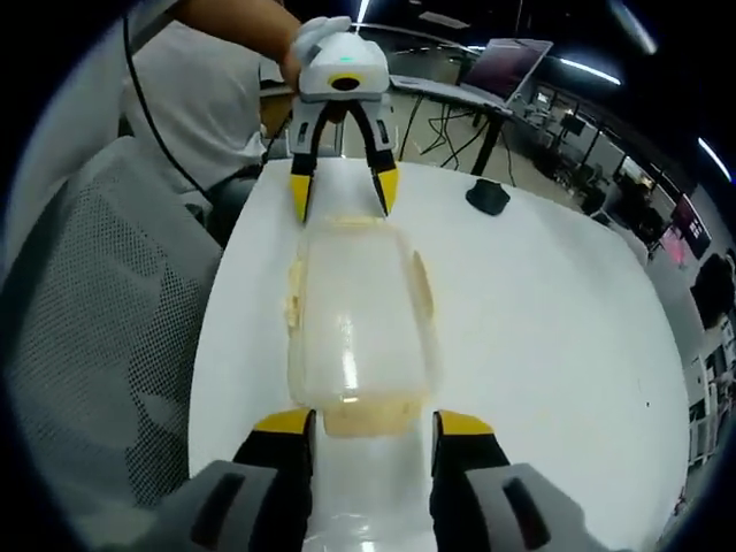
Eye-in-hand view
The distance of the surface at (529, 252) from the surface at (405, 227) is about 188 millimeters.
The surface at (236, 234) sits 228 millimeters from the camera.
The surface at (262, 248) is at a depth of 220 millimeters.
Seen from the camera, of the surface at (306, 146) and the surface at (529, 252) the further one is the surface at (529, 252).
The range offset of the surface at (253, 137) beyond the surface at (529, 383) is 356 millimeters.
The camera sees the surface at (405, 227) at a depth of 266 millimeters.
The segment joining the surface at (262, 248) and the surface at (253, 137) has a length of 553 millimeters.
